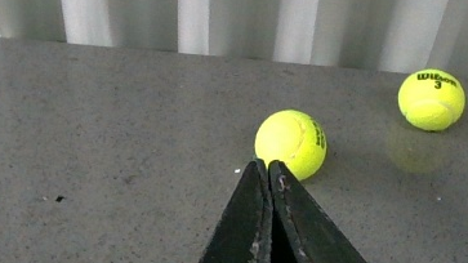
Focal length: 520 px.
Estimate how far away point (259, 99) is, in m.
0.616
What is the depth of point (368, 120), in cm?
59.3
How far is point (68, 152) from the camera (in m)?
0.515
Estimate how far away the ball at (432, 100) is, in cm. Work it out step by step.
True size ≈ 6.7 cm
Edge pixels: (399, 100), (464, 100)
Apparent size = 464 - 399 = 65 px
Depth = focal length · true size / apparent size = 520 · 6.7 / 65 = 53.6 cm
